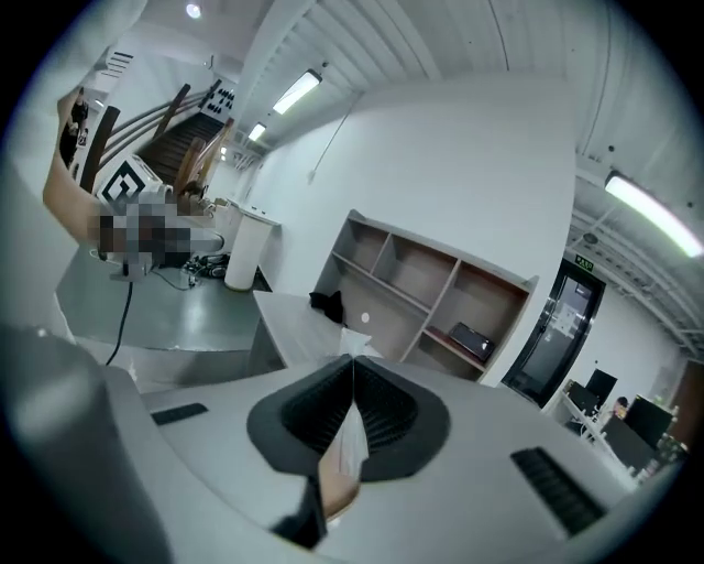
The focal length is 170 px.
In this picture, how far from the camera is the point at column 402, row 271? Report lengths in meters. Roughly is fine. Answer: About 0.78 m from the camera.
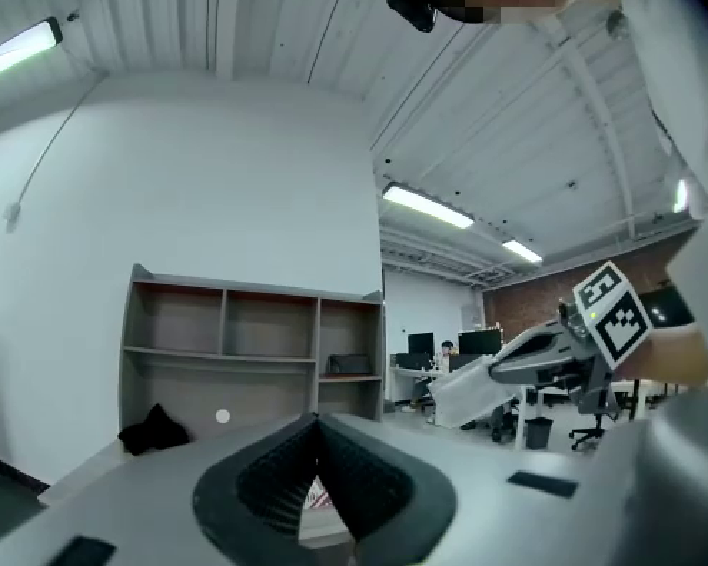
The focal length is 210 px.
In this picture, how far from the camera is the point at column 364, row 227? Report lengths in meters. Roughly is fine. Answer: About 1.07 m from the camera.
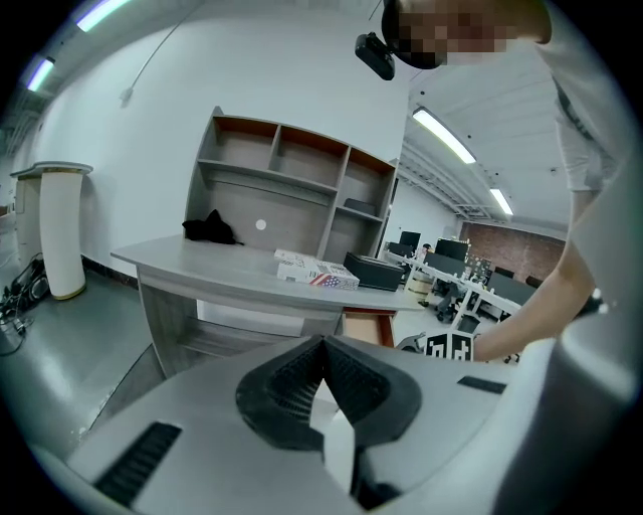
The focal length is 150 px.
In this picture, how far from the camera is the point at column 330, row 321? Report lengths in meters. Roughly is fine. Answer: About 0.46 m from the camera.
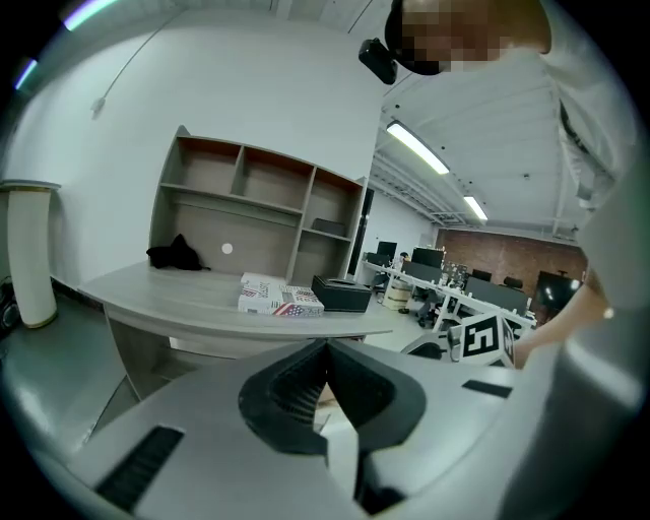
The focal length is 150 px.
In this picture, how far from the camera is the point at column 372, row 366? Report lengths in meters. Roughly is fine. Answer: About 0.07 m from the camera.
